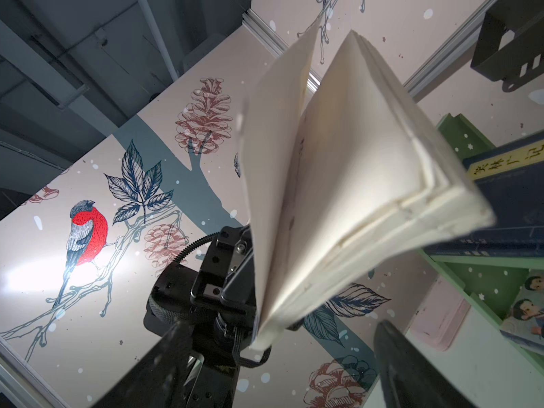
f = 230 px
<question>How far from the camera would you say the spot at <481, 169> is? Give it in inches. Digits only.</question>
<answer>10.5</answer>
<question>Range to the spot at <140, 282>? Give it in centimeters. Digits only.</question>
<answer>61.1</answer>
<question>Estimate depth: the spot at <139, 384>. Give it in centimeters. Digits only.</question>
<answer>6.6</answer>
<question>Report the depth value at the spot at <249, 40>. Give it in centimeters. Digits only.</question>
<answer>75.9</answer>
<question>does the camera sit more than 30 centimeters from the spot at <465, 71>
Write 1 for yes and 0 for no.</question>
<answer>1</answer>
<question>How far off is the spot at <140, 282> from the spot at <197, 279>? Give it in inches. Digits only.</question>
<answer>19.8</answer>
